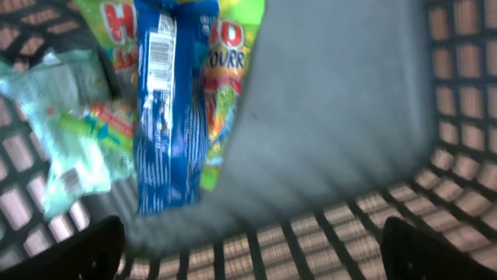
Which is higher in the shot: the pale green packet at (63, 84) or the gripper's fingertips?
the pale green packet at (63, 84)
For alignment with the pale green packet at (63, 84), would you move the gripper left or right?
left
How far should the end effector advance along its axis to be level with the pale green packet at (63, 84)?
around 0.120 metres
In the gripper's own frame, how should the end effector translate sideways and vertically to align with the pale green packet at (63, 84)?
left by 0.142 metres and up by 0.027 metres
